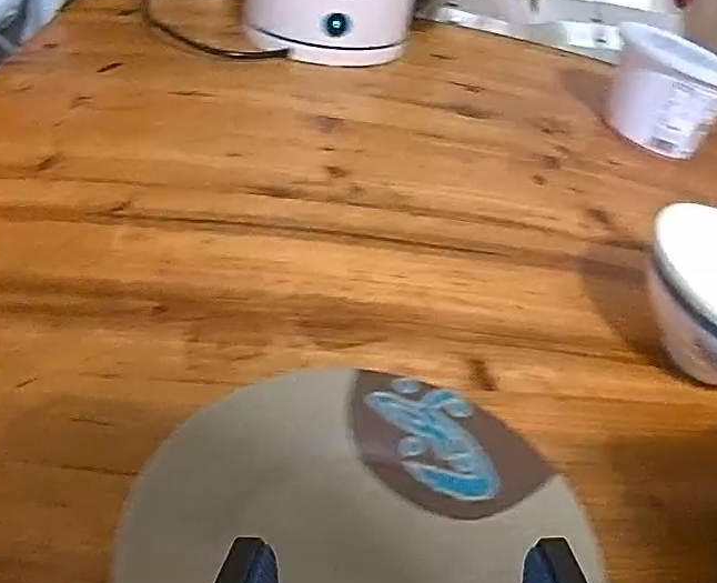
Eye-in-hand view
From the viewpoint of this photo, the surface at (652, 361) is 33.0 cm away.
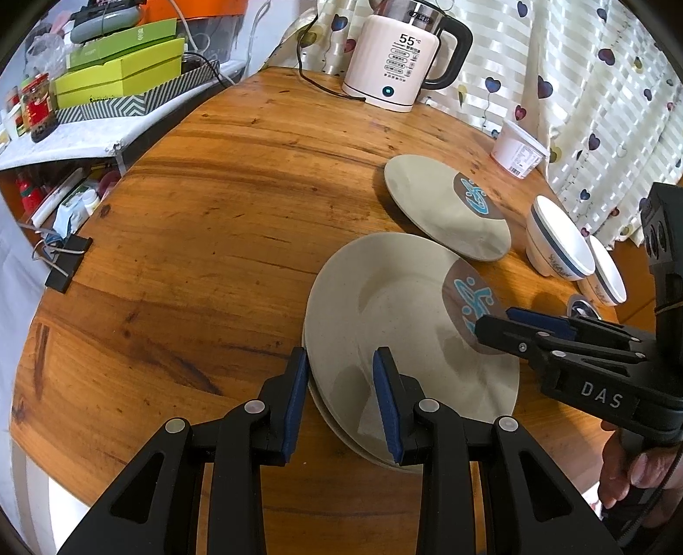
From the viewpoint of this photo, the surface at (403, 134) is 35.5 cm away.
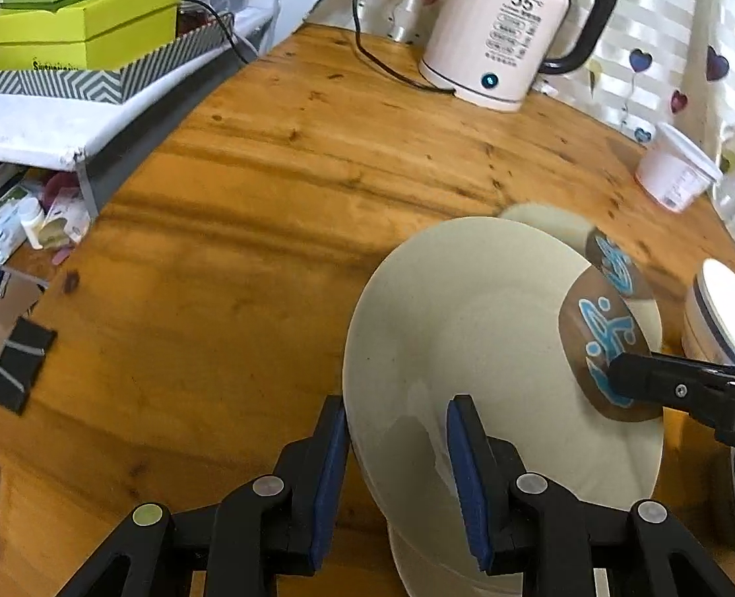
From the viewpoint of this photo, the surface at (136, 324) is 18.5 cm away.
